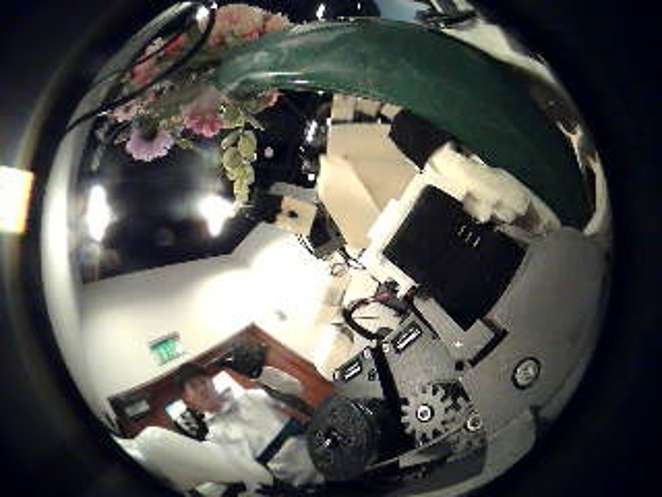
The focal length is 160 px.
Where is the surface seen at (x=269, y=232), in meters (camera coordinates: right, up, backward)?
(-1.069, 0.228, -2.885)

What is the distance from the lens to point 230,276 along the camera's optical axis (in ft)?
6.883

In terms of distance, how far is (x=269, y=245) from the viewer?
2692 mm

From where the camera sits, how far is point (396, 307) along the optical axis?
1.971 meters

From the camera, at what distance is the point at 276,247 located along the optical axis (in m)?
2.657

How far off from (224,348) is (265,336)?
1.459 ft

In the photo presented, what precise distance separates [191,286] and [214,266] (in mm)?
588

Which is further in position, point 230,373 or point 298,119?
point 298,119

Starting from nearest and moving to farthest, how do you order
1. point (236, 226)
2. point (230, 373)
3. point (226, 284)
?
point (230, 373)
point (226, 284)
point (236, 226)

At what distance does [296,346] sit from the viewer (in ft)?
4.721

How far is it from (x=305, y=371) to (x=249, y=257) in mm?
2005

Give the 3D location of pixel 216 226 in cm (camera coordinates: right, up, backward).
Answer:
(-162.0, 26.8, -200.5)

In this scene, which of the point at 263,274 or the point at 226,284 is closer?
the point at 226,284

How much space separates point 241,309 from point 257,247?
1.283 metres

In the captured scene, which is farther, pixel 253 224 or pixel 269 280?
pixel 253 224

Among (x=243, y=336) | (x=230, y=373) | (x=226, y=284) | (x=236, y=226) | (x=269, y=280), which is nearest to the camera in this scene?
(x=230, y=373)

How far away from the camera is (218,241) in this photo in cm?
253.8

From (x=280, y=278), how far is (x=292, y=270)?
0.755 ft

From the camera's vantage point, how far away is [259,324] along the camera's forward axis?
1.553 m

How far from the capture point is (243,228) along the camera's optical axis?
9.464 feet

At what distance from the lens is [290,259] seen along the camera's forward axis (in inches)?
98.22

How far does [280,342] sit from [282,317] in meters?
0.343

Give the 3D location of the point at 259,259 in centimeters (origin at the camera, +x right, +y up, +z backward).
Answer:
(-111.7, -25.3, -250.7)
